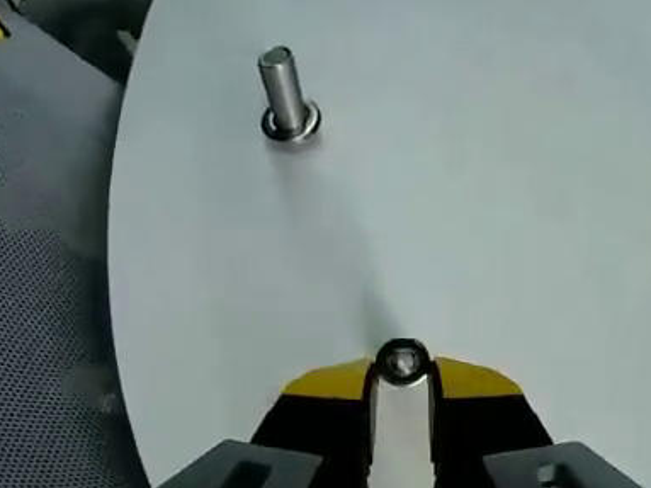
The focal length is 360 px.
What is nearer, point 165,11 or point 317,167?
point 317,167

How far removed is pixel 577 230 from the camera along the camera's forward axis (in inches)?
7.02

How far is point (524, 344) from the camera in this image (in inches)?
6.39

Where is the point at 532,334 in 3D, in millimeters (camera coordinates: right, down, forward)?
(106, 51, 163)

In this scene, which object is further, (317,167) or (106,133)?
(106,133)

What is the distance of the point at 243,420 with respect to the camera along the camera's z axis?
0.551 ft

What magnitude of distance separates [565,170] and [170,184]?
0.862ft

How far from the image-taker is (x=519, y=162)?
199 millimetres

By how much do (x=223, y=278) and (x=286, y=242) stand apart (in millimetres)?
41

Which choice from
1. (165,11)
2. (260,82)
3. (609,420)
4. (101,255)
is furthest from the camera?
(165,11)

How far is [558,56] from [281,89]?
24.2 centimetres

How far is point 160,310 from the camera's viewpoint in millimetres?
194

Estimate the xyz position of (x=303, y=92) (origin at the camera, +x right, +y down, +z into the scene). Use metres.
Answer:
(-0.018, -0.106, 0.239)

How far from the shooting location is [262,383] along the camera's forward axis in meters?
0.174

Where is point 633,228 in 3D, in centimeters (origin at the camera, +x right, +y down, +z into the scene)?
(19.8, -0.4, 17.2)

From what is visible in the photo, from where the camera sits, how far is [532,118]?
0.690 feet

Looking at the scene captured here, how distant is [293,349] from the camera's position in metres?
0.178

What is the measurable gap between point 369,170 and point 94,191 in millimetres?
217

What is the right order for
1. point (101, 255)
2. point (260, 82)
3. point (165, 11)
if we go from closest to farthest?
point (101, 255), point (260, 82), point (165, 11)

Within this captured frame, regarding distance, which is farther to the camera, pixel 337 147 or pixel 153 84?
pixel 153 84

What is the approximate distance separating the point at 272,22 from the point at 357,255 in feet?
0.755

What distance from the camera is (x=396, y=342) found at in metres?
0.130

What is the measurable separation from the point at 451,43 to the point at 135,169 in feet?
0.871
